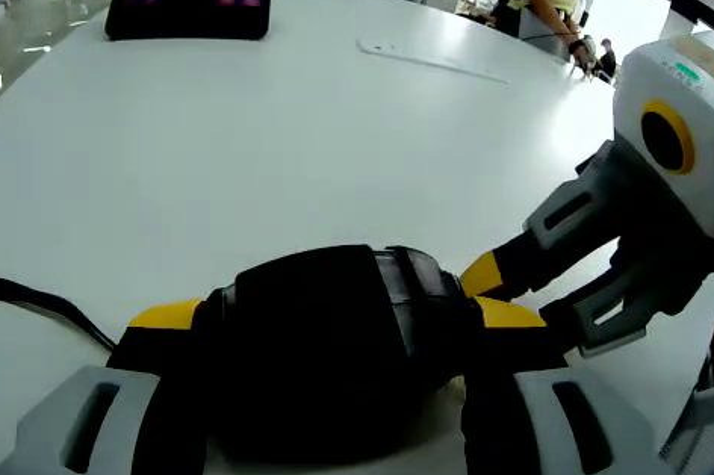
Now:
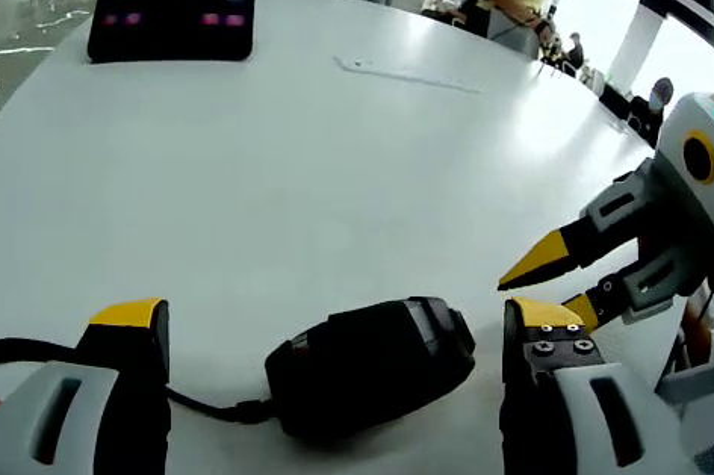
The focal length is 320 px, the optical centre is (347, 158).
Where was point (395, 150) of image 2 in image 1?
[410, 127]
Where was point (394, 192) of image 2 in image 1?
[404, 167]
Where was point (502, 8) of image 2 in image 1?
[534, 8]
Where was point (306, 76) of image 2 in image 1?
[322, 56]
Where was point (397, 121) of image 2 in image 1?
[415, 101]
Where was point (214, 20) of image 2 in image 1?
[230, 0]
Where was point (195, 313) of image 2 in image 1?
[162, 270]
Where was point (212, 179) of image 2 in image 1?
[208, 141]
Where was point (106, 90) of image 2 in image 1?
[119, 63]
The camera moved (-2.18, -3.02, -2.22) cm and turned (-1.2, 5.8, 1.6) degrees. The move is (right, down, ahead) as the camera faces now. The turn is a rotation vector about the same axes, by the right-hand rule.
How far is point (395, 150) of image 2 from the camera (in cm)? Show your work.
Same point in image 1: (410, 127)
Lens distortion: small
Without the rotation = (410, 127) rotated by (1.2, -5.8, -1.6) degrees = (376, 119)
Disparity in y = 119 - 150 = -31 px
Pixels from centre = 119 - 158 = -39 px
Depth = (focal length · move down - pixels from centre · move ahead) / disparity = (320 · (-3.02) - (-39) · (-2.22)) / (-31) = (-966.4 - 86.58) / (-31) = -1052.98 / (-31) = 34.0 cm
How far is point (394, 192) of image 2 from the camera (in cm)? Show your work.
Same point in image 1: (404, 167)
Lens distortion: small
Without the rotation = (404, 167) rotated by (1.2, -5.8, -1.6) degrees = (371, 159)
Disparity in y = 159 - 192 = -33 px
Pixels from centre = 159 - 158 = 1 px
Depth = (focal length · move down - pixels from centre · move ahead) / disparity = (320 · (-3.02) - 1 · (-2.22)) / (-33) = (-966.4 - (-2.22)) / (-33) = -964.18 / (-33) = 29.2 cm
